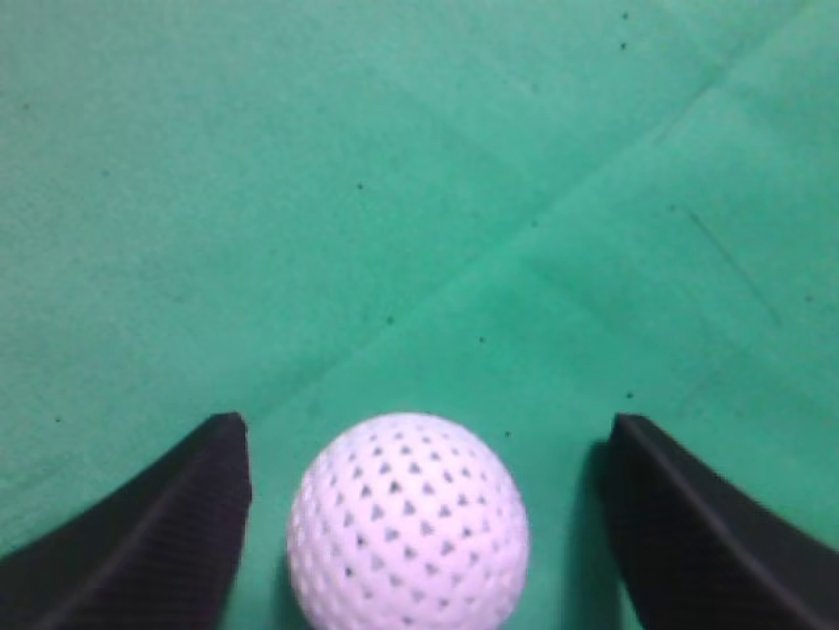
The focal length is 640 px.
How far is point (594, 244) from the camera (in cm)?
13.6
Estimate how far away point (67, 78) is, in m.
0.136
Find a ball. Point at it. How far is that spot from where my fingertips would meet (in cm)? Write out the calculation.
Where the fingertips would meet: pixel (431, 463), depth ≈ 12.0 cm
Ball: pixel (409, 534), depth ≈ 9.4 cm
Ahead = object depth - fingertip depth = 9.4 - 12.0 = -2.6 cm
Right of the fingertips ≈ -0.4 cm
Down from the fingertips ≈ 0.3 cm
Distance = sqrt(ahead^2 + right^2 + down^2) = sqrt((-2.6)^2 + (-0.4)^2 + 0.3^2) = 2.6 cm
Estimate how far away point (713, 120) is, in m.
0.137
